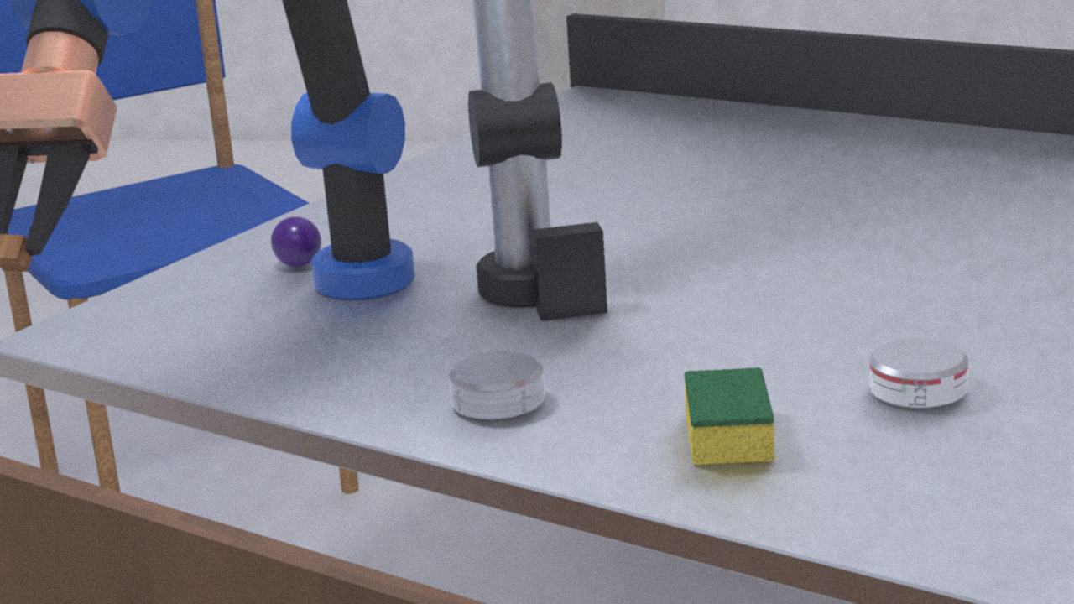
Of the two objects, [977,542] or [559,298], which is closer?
[977,542]

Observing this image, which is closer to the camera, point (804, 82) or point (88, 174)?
point (804, 82)

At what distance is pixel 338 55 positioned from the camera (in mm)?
1739

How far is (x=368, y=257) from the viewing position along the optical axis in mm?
1838

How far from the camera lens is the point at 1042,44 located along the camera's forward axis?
421.9cm

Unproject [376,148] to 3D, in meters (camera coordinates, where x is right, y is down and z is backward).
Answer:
(-0.166, -0.158, -1.784)

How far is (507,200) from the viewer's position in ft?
5.78

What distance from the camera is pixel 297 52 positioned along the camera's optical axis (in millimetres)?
1749

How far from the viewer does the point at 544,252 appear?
5.638ft

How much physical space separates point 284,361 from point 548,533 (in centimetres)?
100.4

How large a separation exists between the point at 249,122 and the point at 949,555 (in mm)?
3778

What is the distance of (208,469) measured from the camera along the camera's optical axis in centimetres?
289.7

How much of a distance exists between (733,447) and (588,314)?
0.37 m

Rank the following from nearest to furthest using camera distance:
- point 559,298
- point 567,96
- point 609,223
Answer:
point 559,298
point 609,223
point 567,96

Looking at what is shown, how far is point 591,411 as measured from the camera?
153.5 cm

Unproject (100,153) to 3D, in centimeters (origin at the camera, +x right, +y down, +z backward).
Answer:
(-35.8, -12.1, -142.0)

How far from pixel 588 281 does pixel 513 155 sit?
147 mm
